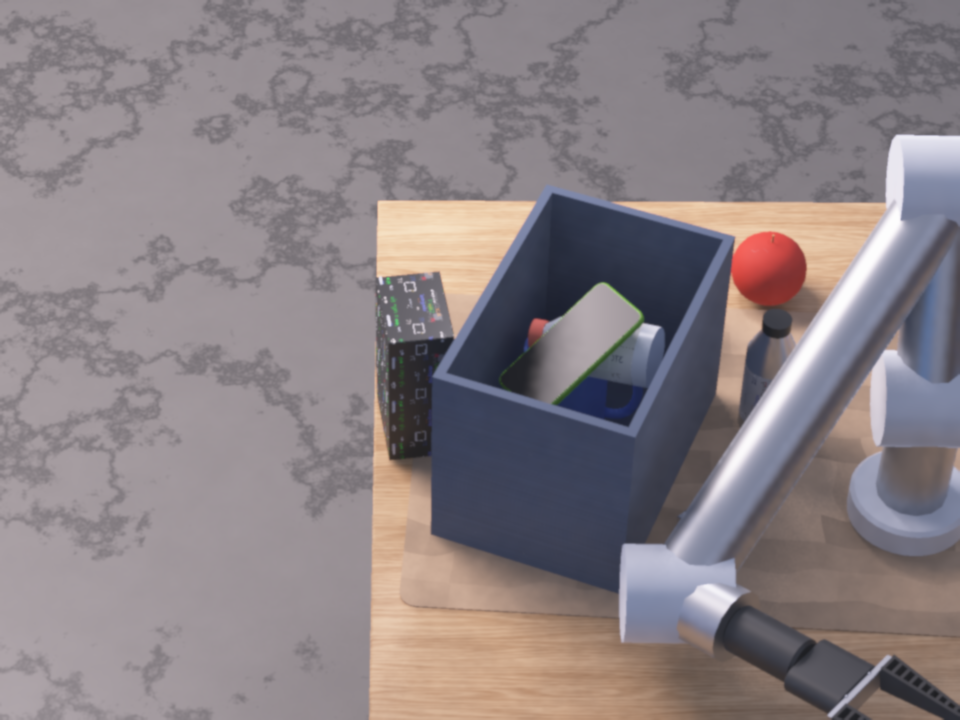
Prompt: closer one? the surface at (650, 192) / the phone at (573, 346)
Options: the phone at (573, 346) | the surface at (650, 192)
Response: the phone at (573, 346)

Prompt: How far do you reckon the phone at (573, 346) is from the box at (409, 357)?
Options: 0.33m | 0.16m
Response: 0.16m

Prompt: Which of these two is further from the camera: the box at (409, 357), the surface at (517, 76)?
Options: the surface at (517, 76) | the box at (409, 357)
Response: the surface at (517, 76)

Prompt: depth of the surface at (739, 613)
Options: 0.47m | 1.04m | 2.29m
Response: 2.29m

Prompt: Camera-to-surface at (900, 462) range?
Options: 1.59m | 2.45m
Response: 2.45m

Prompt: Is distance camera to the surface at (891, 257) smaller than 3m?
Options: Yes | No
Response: Yes

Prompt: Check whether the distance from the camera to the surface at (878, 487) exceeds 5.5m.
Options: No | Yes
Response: No

